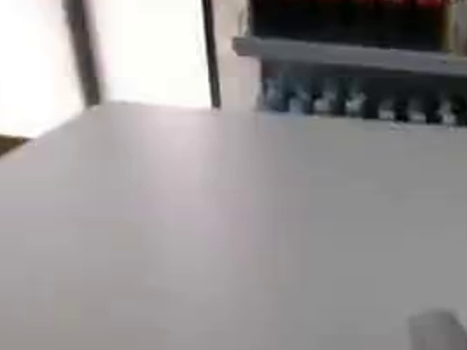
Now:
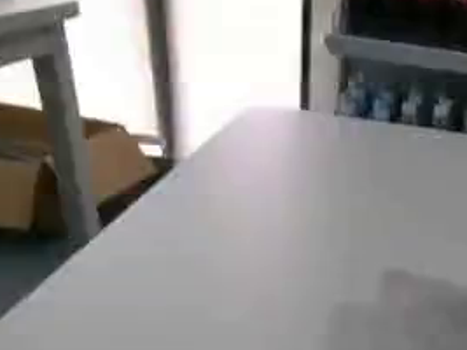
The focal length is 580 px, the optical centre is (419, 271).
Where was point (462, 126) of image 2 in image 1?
[376, 117]
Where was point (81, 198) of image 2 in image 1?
out of view
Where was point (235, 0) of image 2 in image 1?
[157, 11]
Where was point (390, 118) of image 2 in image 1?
[305, 112]
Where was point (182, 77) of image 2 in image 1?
[111, 91]
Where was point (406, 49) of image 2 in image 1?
[312, 48]
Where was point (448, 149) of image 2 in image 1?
[287, 130]
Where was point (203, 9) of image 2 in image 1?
[126, 21]
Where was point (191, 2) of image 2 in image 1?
[113, 15]
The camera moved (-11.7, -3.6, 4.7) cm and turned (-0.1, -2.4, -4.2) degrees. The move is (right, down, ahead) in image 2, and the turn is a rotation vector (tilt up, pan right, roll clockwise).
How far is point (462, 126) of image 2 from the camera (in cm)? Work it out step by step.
In image 1: (376, 117)
Lens distortion: small
Corrected for the turn = (376, 117) rotated by (0.1, 2.4, 4.2) degrees = (412, 114)
Parallax in x = 412 - 462 = -50 px
Pixels from centre = 412 - 419 = -7 px
Depth = (focal length · move right - pixels from centre · move ahead) / parallax = (580 · (-11.7) - (-7) · 4.7) / (-50) = (-6786 - (-32.9)) / (-50) = -6753.1 / (-50) = 135.1 cm
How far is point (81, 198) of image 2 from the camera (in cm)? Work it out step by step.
In image 1: out of view, so can't triangulate
Depth by eye ≈ 103.0 cm
